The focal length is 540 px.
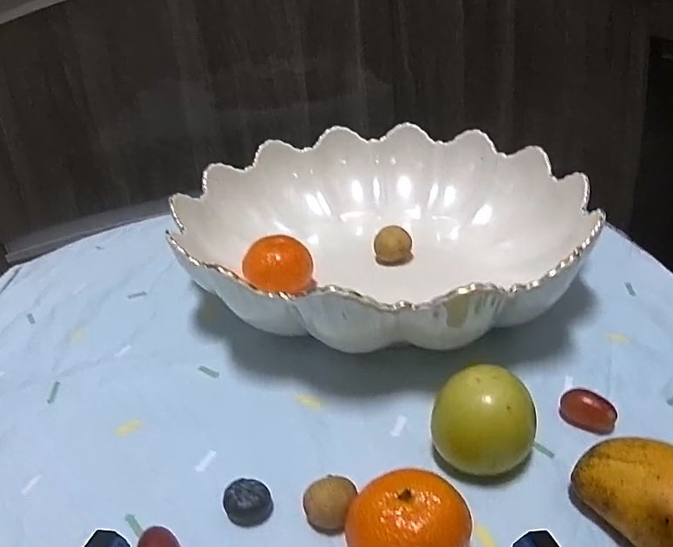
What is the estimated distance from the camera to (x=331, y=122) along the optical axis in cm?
71.1

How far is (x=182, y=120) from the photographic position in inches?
26.31

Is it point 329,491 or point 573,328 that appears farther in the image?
point 573,328

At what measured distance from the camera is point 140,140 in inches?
26.26

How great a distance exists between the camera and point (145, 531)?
0.624 ft

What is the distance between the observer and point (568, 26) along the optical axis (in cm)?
68.5

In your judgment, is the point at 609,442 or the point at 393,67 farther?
the point at 393,67

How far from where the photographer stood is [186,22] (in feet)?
1.991

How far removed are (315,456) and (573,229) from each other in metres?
0.223

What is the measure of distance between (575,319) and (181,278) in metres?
0.286

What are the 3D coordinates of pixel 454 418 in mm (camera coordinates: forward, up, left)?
(214, -60, -50)

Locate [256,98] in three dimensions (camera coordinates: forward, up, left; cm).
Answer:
(67.6, 23.5, 10.2)

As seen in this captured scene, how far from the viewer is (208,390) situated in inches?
11.33

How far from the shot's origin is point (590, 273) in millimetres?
362

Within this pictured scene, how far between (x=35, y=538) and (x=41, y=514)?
0.58 inches

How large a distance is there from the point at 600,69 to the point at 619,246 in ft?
1.612

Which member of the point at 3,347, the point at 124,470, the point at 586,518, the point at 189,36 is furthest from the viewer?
the point at 189,36

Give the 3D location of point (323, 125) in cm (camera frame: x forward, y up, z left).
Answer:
(71.0, 20.3, 1.6)

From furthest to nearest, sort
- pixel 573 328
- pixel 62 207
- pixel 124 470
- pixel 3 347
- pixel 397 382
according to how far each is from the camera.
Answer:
pixel 62 207, pixel 3 347, pixel 573 328, pixel 397 382, pixel 124 470

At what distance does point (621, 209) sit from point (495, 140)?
264 millimetres

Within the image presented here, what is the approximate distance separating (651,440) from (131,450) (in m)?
0.251

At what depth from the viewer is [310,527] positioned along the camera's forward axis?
8.05 inches

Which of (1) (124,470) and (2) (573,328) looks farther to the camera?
(2) (573,328)
